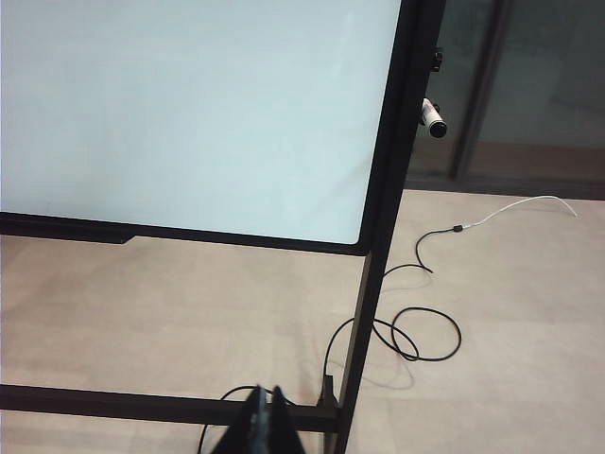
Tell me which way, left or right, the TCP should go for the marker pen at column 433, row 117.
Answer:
right
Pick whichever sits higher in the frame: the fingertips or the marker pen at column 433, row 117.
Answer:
the marker pen at column 433, row 117
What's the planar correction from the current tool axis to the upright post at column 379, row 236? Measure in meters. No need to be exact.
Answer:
right 0.09 and down 0.19
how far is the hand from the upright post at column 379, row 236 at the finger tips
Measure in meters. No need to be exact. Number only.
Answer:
0.42
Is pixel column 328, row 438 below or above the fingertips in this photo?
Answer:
below
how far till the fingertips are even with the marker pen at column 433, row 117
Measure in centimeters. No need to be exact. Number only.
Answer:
33
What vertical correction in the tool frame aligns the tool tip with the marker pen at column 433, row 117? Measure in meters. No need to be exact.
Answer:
down 0.04
